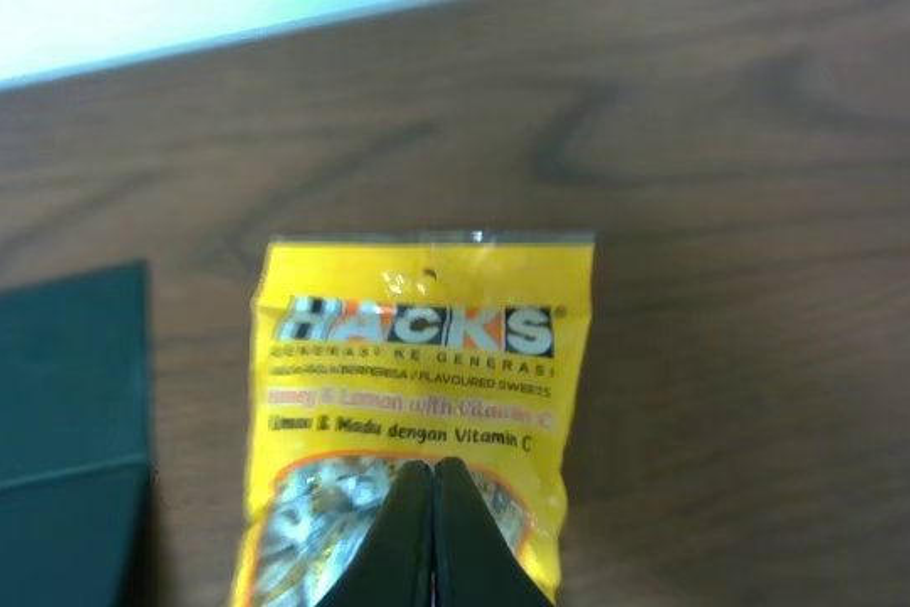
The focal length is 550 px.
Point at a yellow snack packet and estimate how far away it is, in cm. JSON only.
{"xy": [420, 331], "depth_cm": 17.1}
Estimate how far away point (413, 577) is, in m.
0.061
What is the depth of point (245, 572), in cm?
15.0
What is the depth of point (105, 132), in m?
0.239
